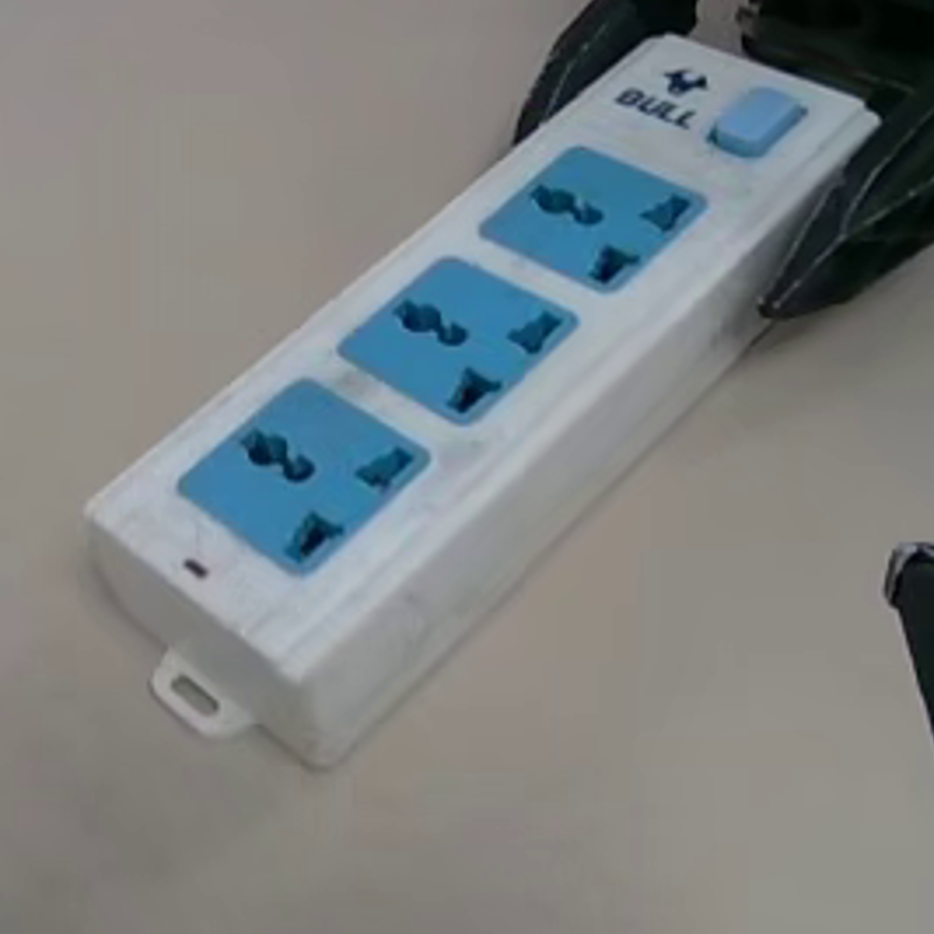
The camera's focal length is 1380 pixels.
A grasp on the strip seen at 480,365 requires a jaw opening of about 6.3 centimeters.
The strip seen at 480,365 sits 25.6 centimeters from the camera.
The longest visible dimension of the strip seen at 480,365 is 18.3 centimeters.
